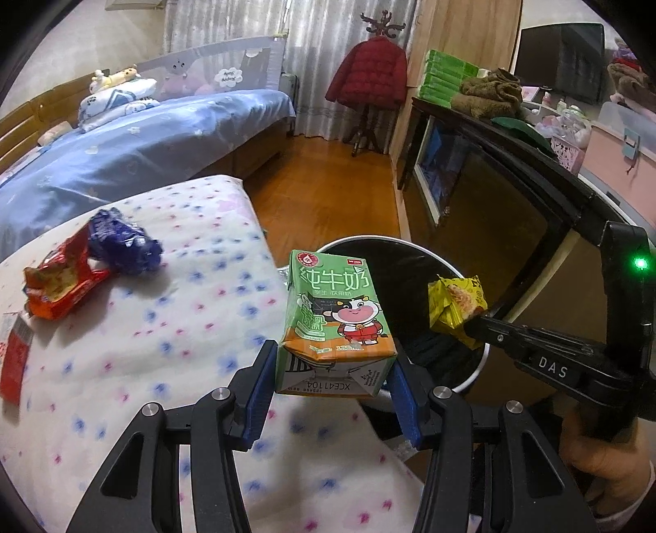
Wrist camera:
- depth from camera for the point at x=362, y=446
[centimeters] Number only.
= 13
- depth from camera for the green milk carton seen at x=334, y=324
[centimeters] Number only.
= 11
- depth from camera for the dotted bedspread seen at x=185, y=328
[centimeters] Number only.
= 16
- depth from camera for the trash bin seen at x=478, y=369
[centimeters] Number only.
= 19
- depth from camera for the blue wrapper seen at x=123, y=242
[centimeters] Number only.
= 15
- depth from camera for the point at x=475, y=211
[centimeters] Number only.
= 44
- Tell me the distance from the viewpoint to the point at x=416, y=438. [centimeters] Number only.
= 6
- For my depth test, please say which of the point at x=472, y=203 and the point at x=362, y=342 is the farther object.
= point at x=472, y=203
